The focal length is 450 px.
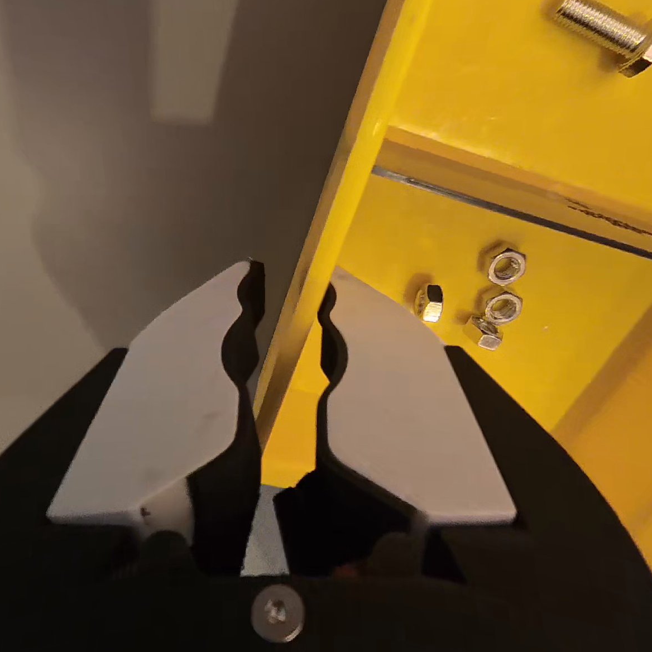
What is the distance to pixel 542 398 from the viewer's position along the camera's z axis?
0.841 ft

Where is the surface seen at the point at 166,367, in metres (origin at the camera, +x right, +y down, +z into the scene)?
(-0.032, 0.008, 0.088)

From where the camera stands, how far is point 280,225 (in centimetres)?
19.3

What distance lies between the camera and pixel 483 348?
234 millimetres

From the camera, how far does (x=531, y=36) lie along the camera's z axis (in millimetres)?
160

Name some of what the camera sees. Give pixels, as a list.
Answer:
- yellow bin (342,245)

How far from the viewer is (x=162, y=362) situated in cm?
8.9

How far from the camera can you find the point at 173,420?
7.7 cm

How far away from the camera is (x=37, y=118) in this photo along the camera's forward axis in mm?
161

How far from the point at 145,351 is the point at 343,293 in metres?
0.048

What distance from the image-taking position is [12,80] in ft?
0.503

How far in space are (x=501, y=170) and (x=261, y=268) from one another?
0.119 metres

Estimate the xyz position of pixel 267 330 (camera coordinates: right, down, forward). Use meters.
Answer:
(-0.030, 0.001, 0.219)
